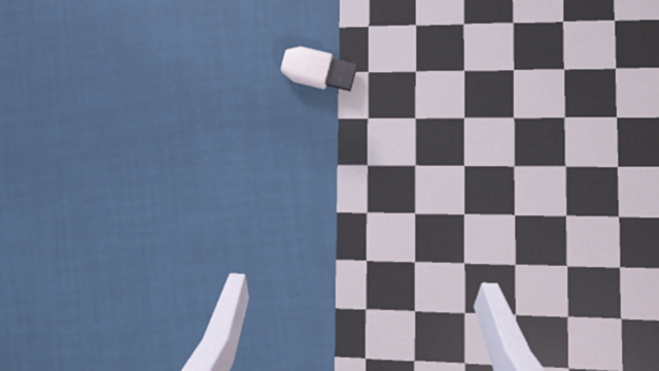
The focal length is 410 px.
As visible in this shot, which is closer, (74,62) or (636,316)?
(636,316)

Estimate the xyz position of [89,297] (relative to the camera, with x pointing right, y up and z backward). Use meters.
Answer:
(-0.117, -0.054, -0.202)

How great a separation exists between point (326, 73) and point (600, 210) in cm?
13.5

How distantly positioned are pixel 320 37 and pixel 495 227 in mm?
120

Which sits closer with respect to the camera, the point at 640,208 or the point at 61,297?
the point at 640,208

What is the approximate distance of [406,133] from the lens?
0.629ft

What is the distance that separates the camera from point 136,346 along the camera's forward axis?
198 mm

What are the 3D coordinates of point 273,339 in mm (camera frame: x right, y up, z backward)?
(-26, -71, -192)

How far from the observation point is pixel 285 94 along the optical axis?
19.8 cm

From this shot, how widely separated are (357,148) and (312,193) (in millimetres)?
30

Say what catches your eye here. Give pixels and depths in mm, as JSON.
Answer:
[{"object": "plug", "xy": [318, 69], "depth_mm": 187}]

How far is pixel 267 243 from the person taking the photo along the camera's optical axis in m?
0.195

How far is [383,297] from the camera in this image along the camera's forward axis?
189 mm

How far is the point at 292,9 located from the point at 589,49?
5.40 inches

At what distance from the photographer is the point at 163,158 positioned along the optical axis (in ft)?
0.663

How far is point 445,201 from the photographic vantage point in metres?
0.188

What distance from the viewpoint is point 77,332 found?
0.201 metres
